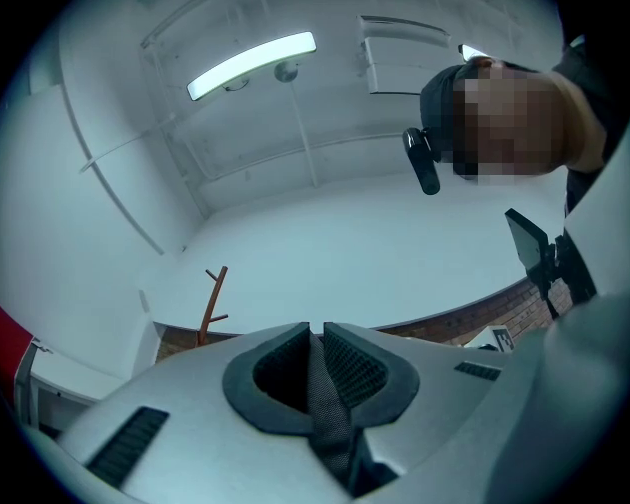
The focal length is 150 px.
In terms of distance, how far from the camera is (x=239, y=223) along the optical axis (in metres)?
1.626

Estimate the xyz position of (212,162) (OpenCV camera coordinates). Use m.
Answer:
(-1.372, -1.194, 1.617)

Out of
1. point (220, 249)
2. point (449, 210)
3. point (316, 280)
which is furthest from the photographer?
point (220, 249)

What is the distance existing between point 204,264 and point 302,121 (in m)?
1.730

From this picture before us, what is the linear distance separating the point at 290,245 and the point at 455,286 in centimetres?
116.3

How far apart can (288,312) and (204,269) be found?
3.299ft

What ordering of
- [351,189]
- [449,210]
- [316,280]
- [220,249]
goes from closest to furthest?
[316,280] → [449,210] → [220,249] → [351,189]

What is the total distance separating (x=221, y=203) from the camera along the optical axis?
196.9 cm

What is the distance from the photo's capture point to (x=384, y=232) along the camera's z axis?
3.519 feet

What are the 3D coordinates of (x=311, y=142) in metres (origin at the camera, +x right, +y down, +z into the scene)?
(-0.042, -1.262, 1.512)

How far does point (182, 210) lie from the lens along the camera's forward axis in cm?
159.1

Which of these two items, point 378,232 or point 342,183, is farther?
point 342,183

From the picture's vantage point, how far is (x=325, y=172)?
1.715 meters

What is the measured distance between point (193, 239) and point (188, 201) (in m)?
0.552

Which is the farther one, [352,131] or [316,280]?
[352,131]

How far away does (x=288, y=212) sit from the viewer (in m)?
1.531

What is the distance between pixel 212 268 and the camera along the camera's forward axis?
122.9cm

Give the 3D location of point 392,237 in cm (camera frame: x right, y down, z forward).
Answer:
(56.3, -10.5, 102.5)

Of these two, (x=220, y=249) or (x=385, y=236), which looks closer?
(x=385, y=236)

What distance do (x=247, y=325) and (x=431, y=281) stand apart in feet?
3.665

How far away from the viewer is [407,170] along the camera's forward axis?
5.398 feet

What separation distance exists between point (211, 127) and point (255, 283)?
192.7cm

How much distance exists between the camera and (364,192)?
58.64 inches
